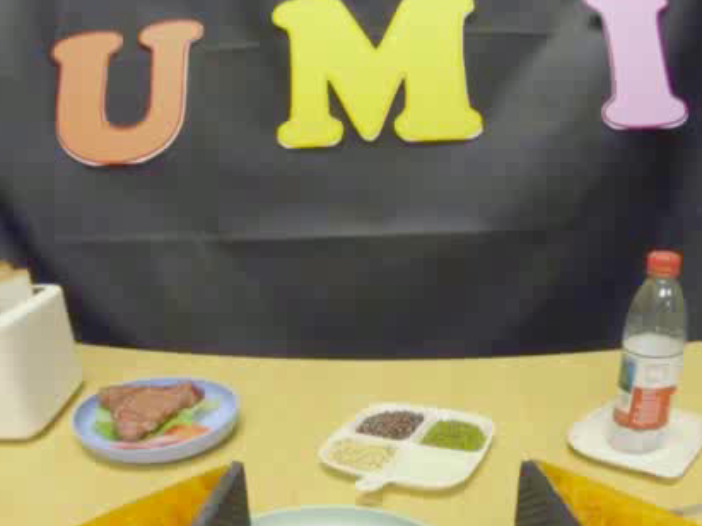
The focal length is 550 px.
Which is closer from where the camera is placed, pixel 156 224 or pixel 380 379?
pixel 380 379

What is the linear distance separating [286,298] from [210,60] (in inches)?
20.29

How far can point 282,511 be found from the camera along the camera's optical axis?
1.261 feet

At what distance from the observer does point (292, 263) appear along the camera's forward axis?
3.159ft

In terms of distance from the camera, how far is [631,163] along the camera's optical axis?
0.86m

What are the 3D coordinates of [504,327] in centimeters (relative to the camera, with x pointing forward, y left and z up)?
(93.3, -26.6, -13.1)

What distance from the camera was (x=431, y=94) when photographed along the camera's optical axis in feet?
2.93

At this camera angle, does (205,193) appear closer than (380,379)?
No

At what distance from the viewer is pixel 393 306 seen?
0.95 m

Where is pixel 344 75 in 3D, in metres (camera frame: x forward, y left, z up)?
(0.905, 0.016, 0.370)

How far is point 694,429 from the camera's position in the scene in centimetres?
48.4

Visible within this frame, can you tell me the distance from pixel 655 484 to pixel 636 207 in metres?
0.62

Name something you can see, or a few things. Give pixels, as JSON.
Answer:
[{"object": "water bottle", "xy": [648, 356]}]

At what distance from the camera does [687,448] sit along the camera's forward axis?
1.470 feet

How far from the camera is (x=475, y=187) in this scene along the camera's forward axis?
35.70 inches

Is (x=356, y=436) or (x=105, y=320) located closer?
(x=356, y=436)

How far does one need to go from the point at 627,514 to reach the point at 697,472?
43.9 cm

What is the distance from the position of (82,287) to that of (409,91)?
756 mm
